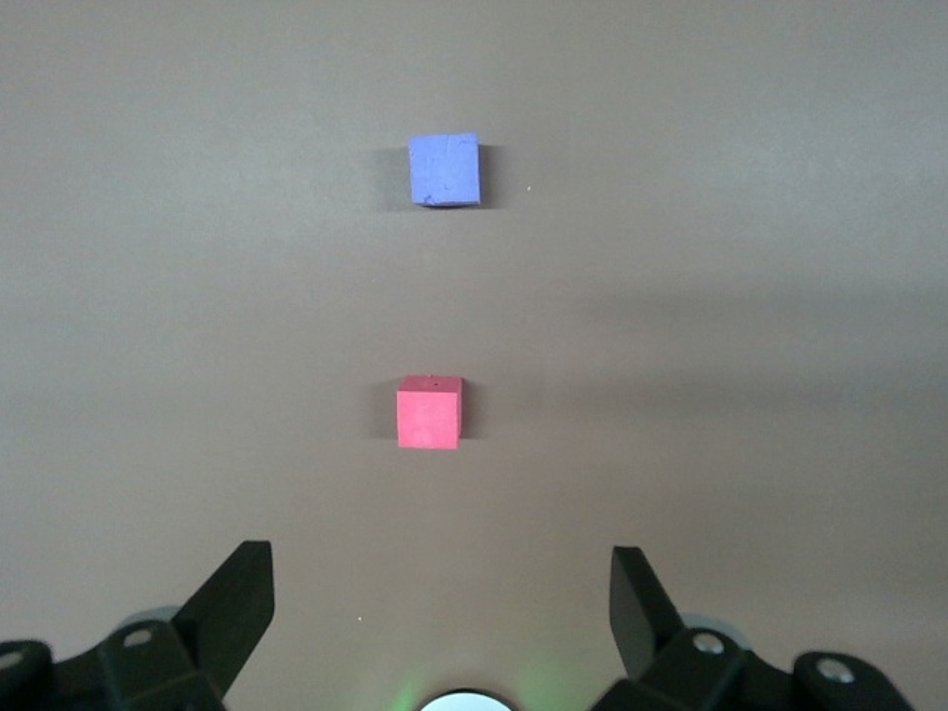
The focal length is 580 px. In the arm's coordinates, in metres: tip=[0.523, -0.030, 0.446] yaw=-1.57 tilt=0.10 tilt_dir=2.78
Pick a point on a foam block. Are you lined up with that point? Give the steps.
Foam block: pixel (430, 399)
Where the gripper would land: (483, 344)
Gap right in the picture ≈ -0.052 m
Gap up in the picture ≈ -0.045 m
Picture right, in the arm's axes = (cos(yaw), sin(yaw)) = (cos(-1.57), sin(-1.57)) = (0.001, -1.000)
Picture up, in the arm's axes = (-sin(yaw), cos(yaw)) = (1.000, 0.001)
Move = gap right · picture right + gap up · picture up = -0.052 · (0.001, -1.000) + (-0.045) · (1.000, 0.001) = (-0.045, 0.052) m
Goal = tip + move = (0.523, -0.030) + (-0.045, 0.052) = (0.478, 0.022) m
Length of the move = √((-0.045)² + 0.052²) = 0.069 m
Lined up (within 0.02 m)? 0.069 ≥ 0.02, so no
